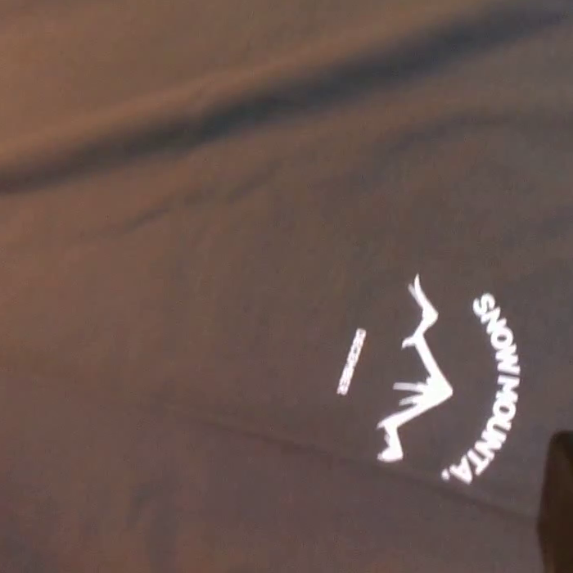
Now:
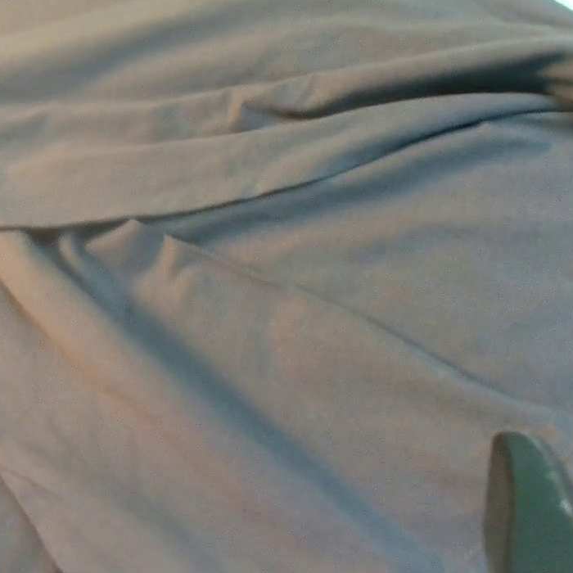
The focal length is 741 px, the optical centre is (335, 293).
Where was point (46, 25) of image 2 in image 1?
out of view
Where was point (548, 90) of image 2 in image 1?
out of view
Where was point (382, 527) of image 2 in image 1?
hidden
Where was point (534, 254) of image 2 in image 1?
[571, 141]
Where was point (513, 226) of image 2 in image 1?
[549, 110]
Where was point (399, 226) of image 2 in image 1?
[426, 111]
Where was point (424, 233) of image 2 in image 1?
[452, 119]
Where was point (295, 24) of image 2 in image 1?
out of view
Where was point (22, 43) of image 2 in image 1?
out of view
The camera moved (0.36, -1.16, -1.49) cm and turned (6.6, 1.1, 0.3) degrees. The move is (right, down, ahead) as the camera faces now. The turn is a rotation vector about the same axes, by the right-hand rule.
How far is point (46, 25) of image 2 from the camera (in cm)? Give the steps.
Same point in image 1: out of view, so can't triangulate
Estimated depth ≈ 43.5 cm
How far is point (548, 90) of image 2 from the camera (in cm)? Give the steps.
Same point in image 1: out of view, so can't triangulate
Estimated depth ≈ 38.9 cm
